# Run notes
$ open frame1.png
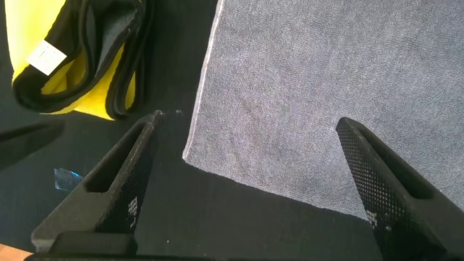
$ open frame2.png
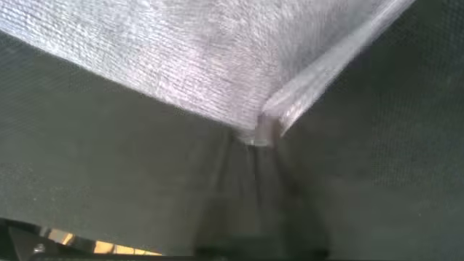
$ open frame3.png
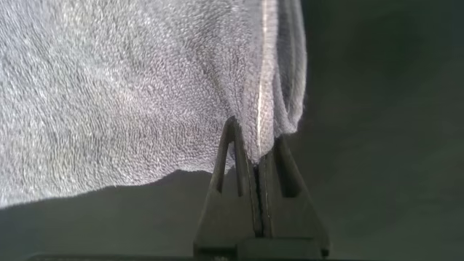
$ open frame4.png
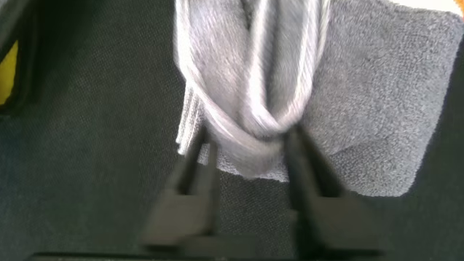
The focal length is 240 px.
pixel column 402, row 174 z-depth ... 159 millimetres
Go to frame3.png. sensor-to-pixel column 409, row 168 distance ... 165 millimetres
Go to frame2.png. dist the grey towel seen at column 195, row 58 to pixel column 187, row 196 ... 102 millimetres
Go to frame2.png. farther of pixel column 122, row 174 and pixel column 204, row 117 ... Pixel column 122, row 174
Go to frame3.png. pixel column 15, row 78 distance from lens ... 144 millimetres
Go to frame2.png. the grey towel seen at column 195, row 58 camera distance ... 107 millimetres
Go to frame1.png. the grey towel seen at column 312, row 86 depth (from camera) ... 229 millimetres
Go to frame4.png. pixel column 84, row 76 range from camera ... 163 millimetres
